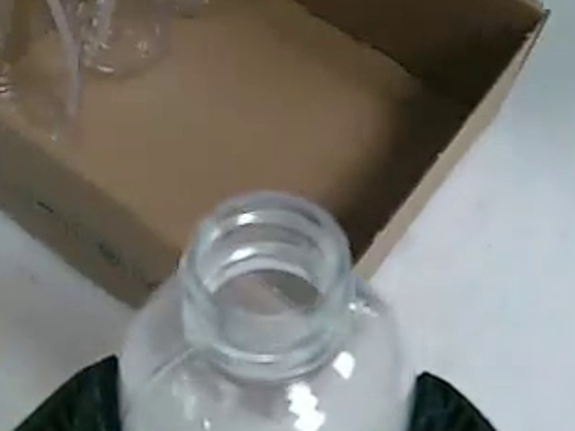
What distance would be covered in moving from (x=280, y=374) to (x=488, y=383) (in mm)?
180

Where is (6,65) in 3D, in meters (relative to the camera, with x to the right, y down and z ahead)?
(-0.103, -0.055, 0.314)

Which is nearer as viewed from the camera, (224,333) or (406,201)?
(224,333)

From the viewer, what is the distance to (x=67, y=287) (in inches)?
10.77

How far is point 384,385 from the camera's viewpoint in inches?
5.05

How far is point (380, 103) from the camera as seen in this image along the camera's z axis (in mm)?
347

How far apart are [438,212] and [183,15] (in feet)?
0.43

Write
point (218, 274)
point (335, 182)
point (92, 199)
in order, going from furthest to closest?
point (335, 182) → point (92, 199) → point (218, 274)

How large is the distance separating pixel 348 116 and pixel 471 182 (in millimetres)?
55

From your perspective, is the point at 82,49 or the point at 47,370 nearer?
the point at 47,370

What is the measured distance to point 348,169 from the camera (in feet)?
1.08

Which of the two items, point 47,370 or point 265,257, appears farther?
point 47,370

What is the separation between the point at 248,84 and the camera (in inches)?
13.53

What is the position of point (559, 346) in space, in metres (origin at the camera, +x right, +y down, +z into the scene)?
(0.095, 0.046, 0.294)

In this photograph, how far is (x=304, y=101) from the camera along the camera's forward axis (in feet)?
1.13

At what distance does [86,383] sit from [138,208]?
0.368 feet

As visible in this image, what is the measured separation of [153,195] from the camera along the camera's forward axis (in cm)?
30.0

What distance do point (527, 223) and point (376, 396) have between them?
0.22 metres

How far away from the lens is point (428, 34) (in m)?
0.33

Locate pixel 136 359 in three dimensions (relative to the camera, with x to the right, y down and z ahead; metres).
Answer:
(-0.023, 0.022, 0.127)

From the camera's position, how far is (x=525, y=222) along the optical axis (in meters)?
0.33

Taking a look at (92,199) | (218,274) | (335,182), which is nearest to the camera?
(218,274)

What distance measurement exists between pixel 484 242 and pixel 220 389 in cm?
21.4
